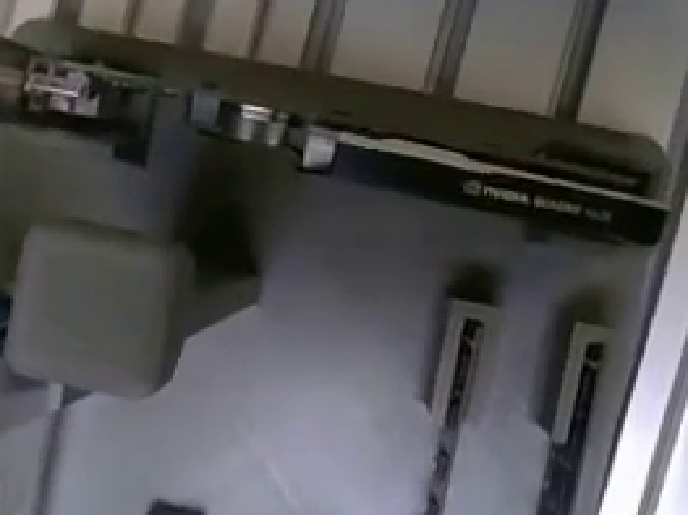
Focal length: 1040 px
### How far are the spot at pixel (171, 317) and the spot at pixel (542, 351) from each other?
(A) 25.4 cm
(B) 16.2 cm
B

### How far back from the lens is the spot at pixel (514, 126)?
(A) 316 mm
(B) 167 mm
A

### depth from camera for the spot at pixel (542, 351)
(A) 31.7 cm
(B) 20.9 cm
A

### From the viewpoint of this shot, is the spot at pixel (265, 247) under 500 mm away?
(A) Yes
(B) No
A

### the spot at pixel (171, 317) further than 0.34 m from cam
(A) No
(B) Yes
A

